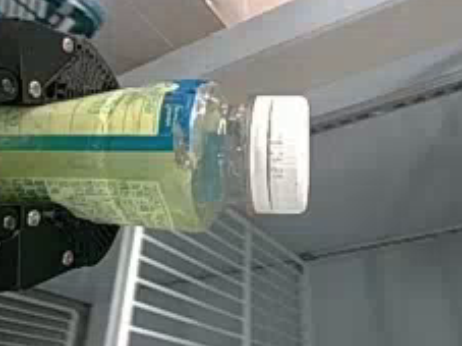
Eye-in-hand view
Which direction, as seen by the camera, would carry the bottle at (145, 157) away from the white cap at (279, 161) rather than toward it: left or right?
Answer: left
Of two statements, 'the bottle at (145, 157) is left of the centre' and 'the bottle at (145, 157) is right of the centre', which is false, the first or the second?
Answer: the second
